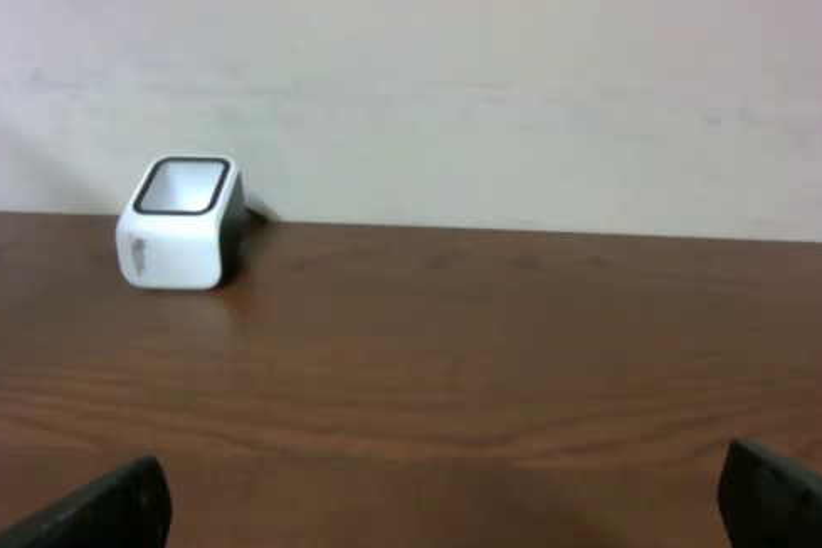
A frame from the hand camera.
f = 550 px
- Determine how far the end effector tips are from the white barcode scanner at <182, 221>.
- Approximately 0.419 metres.
